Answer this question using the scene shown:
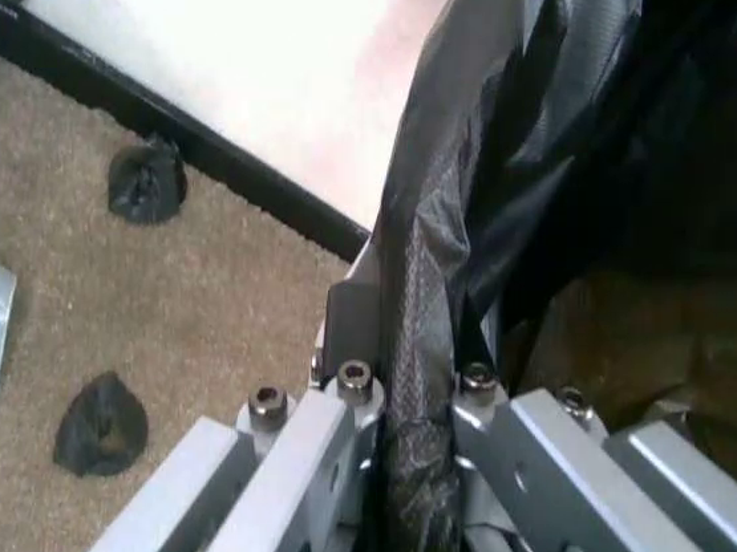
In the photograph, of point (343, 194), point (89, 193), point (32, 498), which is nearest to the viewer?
point (32, 498)

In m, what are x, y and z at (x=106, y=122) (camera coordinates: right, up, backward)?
(-0.251, 0.110, -0.401)

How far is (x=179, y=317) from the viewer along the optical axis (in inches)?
15.74

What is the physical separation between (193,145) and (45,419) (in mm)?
222

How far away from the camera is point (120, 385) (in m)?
0.354

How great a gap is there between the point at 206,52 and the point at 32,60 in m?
0.154

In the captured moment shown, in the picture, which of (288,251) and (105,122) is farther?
(288,251)

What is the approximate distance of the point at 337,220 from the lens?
498mm

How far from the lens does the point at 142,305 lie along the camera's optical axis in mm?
383

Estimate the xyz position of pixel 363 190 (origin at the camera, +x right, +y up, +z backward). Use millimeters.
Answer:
(-6, 70, -472)

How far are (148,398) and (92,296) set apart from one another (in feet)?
0.267

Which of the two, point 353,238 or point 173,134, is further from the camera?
point 353,238

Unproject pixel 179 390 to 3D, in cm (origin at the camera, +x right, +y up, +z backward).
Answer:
(-17.1, -7.8, -38.4)

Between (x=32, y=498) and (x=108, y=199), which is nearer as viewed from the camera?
(x=32, y=498)

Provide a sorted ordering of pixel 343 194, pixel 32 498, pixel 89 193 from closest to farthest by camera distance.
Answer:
pixel 32 498
pixel 89 193
pixel 343 194

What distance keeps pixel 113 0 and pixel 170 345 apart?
0.226 m

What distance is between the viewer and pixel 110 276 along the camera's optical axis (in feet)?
1.224

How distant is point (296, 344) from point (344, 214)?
12.4 centimetres

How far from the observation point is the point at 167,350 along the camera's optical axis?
386mm

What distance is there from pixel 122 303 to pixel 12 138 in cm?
13.8

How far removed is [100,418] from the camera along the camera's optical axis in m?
0.340

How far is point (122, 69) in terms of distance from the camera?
1.275ft

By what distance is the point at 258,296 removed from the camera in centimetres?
45.4
